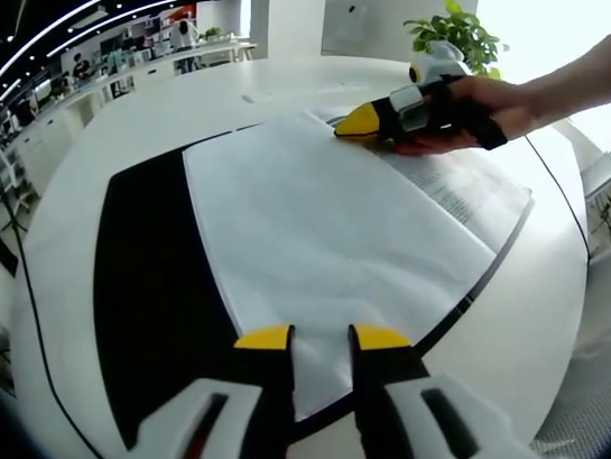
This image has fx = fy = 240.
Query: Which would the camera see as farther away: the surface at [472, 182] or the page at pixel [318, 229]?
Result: The surface at [472, 182].
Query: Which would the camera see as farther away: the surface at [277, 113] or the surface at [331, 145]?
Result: The surface at [277, 113].
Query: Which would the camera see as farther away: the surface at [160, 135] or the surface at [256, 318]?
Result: The surface at [160, 135].
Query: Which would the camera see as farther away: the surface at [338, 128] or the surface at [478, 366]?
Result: The surface at [338, 128].
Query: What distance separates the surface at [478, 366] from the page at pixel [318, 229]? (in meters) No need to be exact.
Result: 0.15 m.
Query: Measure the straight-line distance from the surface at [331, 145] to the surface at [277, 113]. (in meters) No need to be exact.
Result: 0.14 m.
